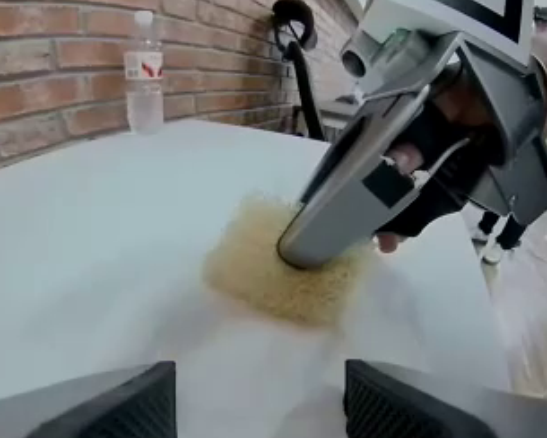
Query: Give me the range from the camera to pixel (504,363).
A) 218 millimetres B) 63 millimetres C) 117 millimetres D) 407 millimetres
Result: C) 117 millimetres
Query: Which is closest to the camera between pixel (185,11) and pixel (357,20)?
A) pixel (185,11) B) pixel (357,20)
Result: A) pixel (185,11)
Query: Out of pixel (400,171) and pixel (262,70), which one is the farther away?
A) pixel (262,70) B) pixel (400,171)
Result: A) pixel (262,70)
